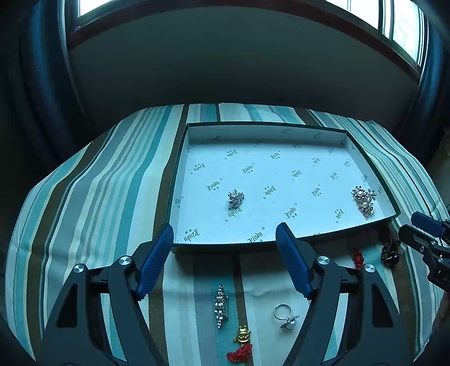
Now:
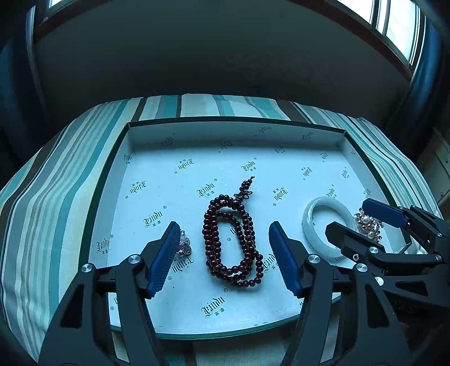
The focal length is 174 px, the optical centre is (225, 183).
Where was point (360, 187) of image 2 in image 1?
[359, 173]
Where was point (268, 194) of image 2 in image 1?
[288, 173]
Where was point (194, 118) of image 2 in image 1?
[234, 122]
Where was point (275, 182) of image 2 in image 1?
[293, 166]
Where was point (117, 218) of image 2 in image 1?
[186, 186]
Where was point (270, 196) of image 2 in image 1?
[290, 175]
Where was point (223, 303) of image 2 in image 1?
[262, 236]
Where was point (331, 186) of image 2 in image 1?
[334, 171]
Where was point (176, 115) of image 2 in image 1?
[217, 120]
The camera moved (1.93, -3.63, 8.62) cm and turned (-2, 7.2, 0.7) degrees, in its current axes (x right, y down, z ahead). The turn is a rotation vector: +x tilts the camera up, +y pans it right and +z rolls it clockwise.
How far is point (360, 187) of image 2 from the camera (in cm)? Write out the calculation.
In image 1: (359, 173)
Lens distortion: too large to triangulate
Depth ≈ 19.9 cm
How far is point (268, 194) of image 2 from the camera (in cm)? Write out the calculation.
In image 1: (288, 173)
Lens distortion: small
Without the rotation = (288, 173) rotated by (2, -7.2, -0.7) degrees = (264, 167)
Shift in y = 167 - 194 = -27 px
Pixels from centre = 167 - 183 = -16 px
Depth = (focal length · move down - pixels from centre · move ahead) / shift = (174 · (-3.63) - (-16) · 8.62) / (-27) = (-631.62 - (-137.92)) / (-27) = -493.7 / (-27) = 18.3 cm
